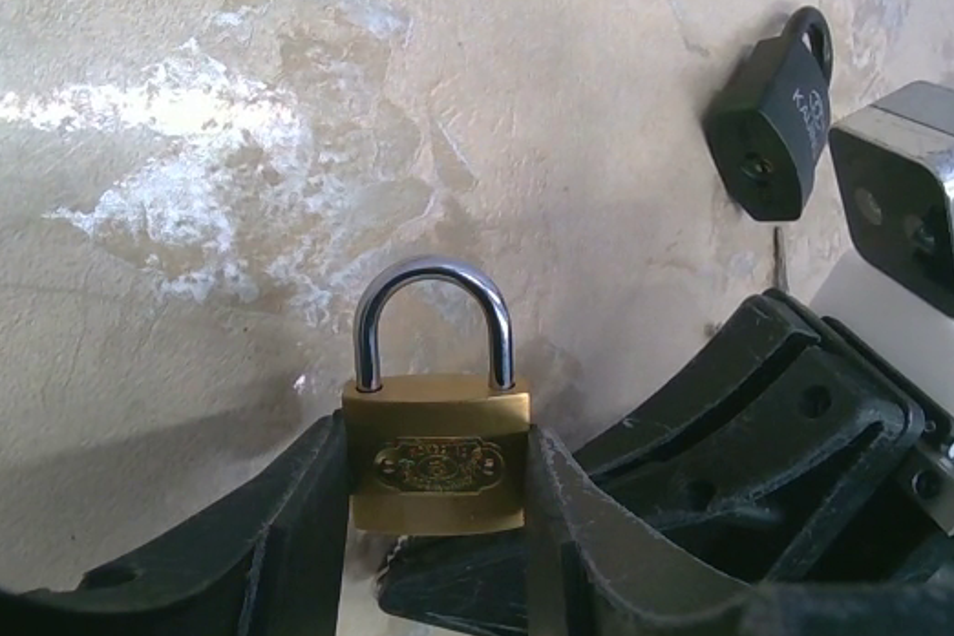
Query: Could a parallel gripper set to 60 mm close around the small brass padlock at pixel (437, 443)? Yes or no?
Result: yes
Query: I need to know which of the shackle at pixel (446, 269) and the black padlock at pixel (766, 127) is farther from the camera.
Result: black padlock
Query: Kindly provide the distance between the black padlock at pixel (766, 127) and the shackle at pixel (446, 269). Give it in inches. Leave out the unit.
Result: 6.8
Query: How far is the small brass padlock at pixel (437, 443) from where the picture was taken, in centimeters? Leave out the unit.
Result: 14.0
